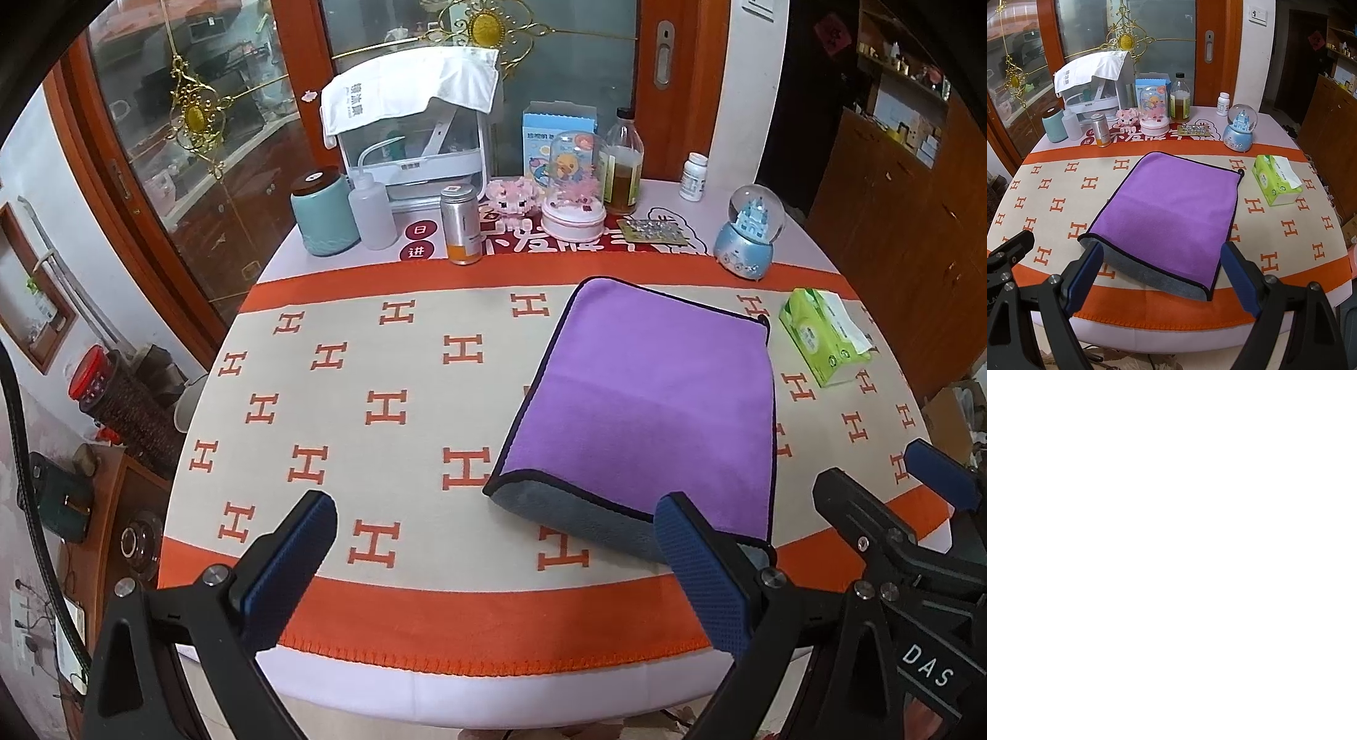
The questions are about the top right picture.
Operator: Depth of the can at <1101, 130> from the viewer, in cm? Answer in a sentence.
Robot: The can at <1101, 130> has a depth from the camera of 51.0 centimetres.
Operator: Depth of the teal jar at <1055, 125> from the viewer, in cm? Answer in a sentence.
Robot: The teal jar at <1055, 125> has a depth from the camera of 54.2 centimetres.
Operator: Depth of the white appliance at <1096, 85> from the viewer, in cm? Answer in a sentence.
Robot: The white appliance at <1096, 85> has a depth from the camera of 54.9 centimetres.
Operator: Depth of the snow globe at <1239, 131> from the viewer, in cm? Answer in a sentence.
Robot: The snow globe at <1239, 131> has a depth from the camera of 49.2 centimetres.
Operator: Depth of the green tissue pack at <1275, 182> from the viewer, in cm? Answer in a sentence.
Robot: The green tissue pack at <1275, 182> has a depth from the camera of 37.9 centimetres.
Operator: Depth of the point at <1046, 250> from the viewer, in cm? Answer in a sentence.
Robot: The point at <1046, 250> has a depth from the camera of 31.3 centimetres.
